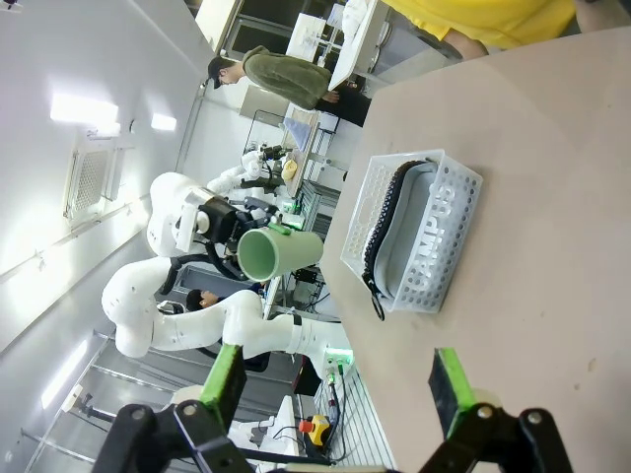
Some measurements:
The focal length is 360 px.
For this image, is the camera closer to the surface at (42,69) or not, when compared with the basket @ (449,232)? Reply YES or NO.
NO.
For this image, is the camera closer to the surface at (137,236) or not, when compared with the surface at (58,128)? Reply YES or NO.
NO.
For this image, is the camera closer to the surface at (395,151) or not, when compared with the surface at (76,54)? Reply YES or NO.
YES.
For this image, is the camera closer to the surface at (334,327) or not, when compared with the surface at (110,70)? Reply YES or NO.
YES.
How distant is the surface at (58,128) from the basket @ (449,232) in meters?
2.40 metres.
